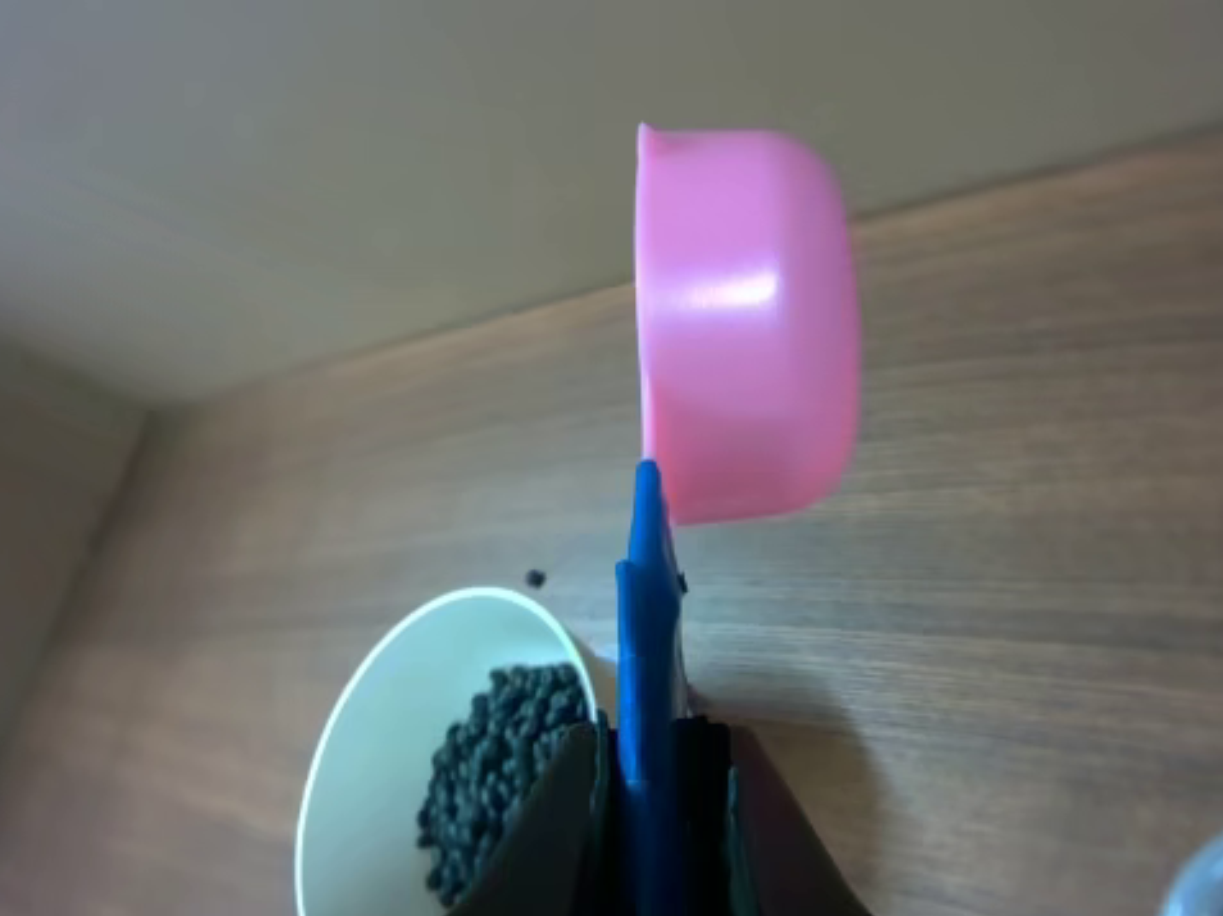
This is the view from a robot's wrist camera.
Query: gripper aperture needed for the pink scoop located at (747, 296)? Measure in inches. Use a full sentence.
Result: The span of the pink scoop located at (747, 296) from edge to edge is 1.4 inches.
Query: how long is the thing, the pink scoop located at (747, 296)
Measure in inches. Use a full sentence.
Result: The true length of the pink scoop located at (747, 296), not its pixel size, is 2.6 inches.
